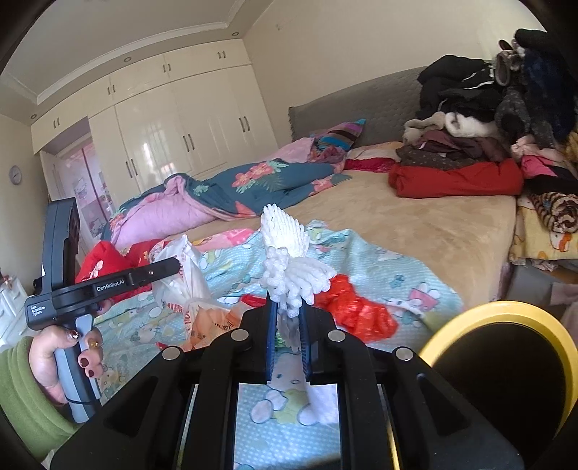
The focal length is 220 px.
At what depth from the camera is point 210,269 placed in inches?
22.07

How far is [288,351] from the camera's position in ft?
0.937

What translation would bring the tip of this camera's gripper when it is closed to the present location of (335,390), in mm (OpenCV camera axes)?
(47, 117, 51)

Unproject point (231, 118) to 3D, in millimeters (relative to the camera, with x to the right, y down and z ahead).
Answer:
(-754, -1615, 2630)

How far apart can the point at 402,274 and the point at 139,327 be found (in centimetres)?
57.5

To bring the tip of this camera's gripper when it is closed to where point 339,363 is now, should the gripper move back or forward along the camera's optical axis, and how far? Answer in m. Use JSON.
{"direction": "back", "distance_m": 0.063}

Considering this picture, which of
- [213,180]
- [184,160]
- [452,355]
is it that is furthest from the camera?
[184,160]

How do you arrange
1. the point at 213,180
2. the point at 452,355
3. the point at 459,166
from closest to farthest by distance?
the point at 452,355, the point at 459,166, the point at 213,180

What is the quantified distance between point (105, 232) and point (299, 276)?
4.729ft

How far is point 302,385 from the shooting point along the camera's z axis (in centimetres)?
22.8

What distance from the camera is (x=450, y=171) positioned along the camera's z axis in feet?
1.898

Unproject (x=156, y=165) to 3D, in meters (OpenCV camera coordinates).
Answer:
(-1.632, -0.890, 2.309)

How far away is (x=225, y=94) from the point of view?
2495 mm

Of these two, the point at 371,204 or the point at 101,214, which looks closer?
the point at 371,204

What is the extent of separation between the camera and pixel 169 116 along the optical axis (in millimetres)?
2211

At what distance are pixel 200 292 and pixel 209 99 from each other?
3.058 meters

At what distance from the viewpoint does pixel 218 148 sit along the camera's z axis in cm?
265.9

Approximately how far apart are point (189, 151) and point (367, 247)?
2.703 metres

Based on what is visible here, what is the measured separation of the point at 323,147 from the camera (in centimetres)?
154.7

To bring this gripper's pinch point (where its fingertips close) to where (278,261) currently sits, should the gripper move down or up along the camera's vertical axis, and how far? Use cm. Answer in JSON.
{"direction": "up", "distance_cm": 2.3}

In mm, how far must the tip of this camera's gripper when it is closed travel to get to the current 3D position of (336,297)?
196

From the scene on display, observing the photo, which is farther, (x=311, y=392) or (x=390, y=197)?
(x=390, y=197)

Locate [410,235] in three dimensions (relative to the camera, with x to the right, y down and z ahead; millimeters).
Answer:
(291, -3, 468)

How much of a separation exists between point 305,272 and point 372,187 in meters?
0.894

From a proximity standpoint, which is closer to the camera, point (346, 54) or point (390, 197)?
point (390, 197)

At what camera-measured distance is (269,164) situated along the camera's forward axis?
1068 millimetres

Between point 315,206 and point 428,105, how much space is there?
2.341 ft
